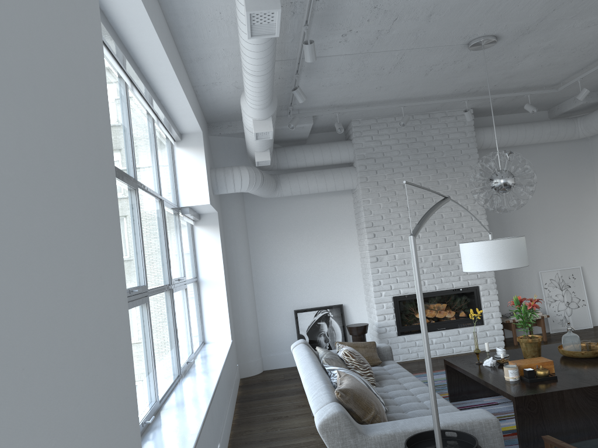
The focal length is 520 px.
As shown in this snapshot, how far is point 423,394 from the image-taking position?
12.4ft

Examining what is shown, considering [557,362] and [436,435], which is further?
[557,362]

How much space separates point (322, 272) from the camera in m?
7.28

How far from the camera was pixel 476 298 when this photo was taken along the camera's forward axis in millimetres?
6816

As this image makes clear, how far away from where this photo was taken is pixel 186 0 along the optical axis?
131 inches

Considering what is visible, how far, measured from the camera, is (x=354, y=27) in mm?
4030

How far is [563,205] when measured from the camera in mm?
7602

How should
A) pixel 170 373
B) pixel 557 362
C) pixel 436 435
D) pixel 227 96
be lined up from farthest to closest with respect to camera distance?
pixel 170 373, pixel 227 96, pixel 557 362, pixel 436 435

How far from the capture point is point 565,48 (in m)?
5.08

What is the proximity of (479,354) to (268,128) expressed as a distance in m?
2.66

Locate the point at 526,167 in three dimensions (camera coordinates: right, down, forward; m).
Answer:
(1.91, -0.47, 4.35)

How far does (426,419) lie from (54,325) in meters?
2.27

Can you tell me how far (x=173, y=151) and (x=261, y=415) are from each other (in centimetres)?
283

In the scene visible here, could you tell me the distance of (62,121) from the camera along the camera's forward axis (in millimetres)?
1338

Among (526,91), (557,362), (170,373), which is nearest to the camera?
(557,362)

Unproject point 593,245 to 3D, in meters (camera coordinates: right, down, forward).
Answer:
(4.31, 0.32, 7.60)

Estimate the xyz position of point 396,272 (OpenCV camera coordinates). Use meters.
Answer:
(1.28, 0.64, 6.76)

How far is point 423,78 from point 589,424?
3.58 metres

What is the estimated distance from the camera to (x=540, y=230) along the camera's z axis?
7555 mm

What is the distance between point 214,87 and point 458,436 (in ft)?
12.3

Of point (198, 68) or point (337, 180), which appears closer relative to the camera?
point (198, 68)

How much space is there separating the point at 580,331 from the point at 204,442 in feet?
20.2

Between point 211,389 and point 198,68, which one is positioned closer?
point 211,389
